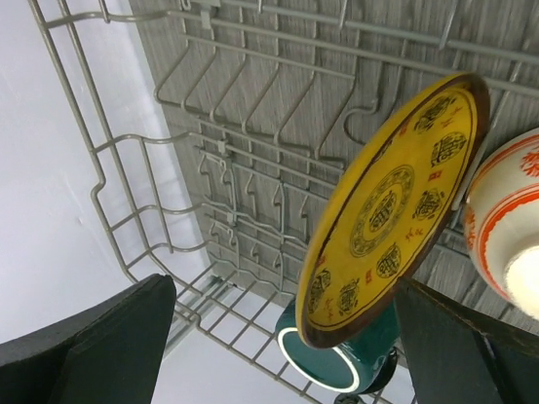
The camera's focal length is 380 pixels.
the dish rack at (273, 91) range from camera (centimeters):
27.9
lateral correction for the small yellow patterned plate at (387, 209):
right
L/R of the red-and-white bowl at (532, 216) w.r.t. gripper:
right
the dish rack at (273, 91) side-to-side offset (centimeters):
left by 0.9
